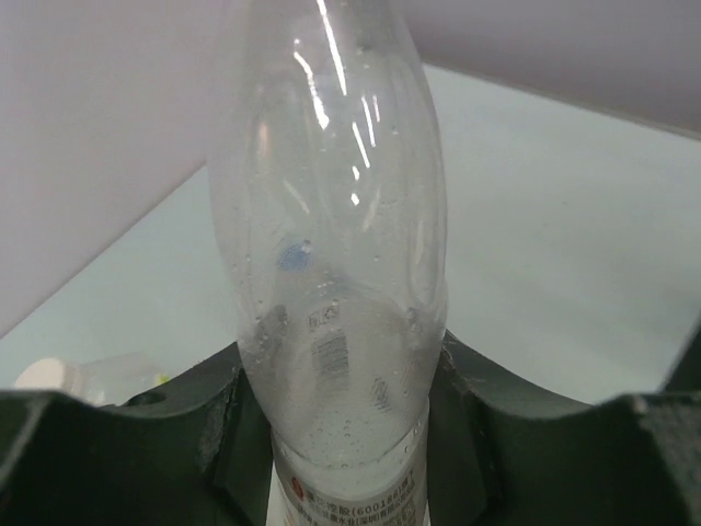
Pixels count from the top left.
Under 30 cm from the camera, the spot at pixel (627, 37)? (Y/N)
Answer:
N
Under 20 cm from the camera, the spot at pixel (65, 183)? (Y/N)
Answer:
N
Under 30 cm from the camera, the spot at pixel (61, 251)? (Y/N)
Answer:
N
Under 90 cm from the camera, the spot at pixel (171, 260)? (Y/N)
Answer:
Y
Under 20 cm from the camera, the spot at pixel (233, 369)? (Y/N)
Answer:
Y
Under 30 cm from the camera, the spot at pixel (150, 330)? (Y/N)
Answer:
N
